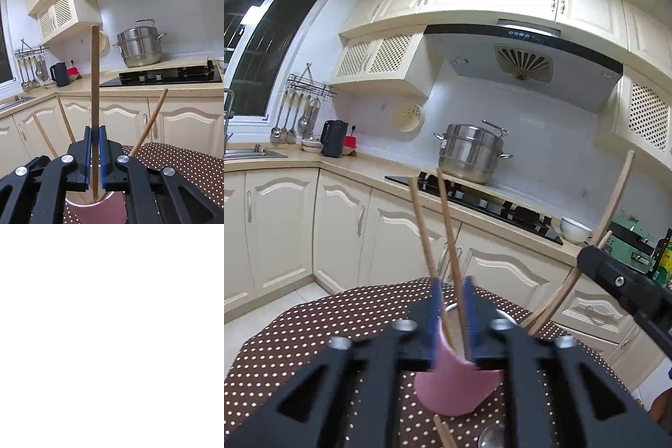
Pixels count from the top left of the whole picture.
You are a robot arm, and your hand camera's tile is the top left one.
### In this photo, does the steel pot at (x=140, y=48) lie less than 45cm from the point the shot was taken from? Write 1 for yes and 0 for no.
0

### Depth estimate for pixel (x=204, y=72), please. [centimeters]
Estimated at 68cm.

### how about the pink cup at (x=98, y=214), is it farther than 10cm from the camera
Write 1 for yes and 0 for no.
1

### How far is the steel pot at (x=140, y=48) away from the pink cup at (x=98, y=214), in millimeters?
About 853mm apart.

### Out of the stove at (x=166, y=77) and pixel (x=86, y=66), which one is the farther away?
Pixel (x=86, y=66) sits farther back.

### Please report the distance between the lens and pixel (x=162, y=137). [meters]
That's 0.72m.

